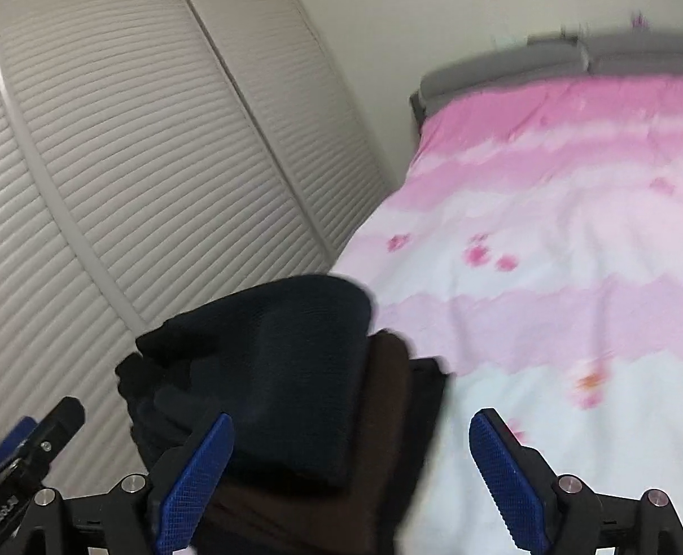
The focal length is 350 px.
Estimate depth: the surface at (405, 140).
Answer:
204.2 cm
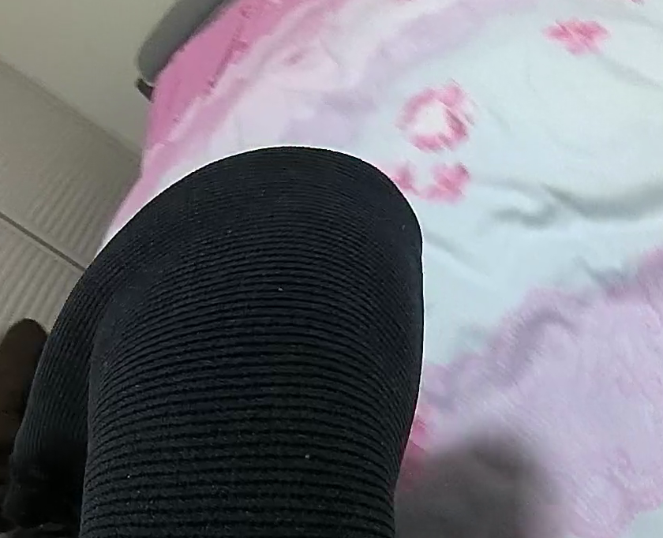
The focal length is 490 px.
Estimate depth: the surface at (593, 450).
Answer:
17.7 cm
